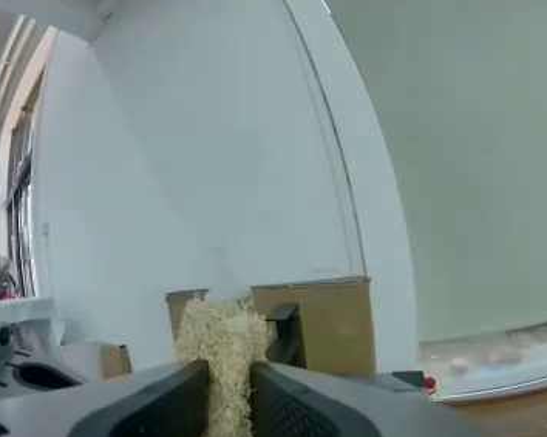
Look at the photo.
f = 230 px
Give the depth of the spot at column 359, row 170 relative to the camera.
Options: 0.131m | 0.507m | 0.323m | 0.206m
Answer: 0.507m
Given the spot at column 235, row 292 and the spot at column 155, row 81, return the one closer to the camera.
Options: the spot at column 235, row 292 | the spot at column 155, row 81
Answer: the spot at column 235, row 292
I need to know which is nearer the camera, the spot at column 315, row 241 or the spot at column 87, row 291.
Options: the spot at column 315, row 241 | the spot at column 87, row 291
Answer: the spot at column 315, row 241
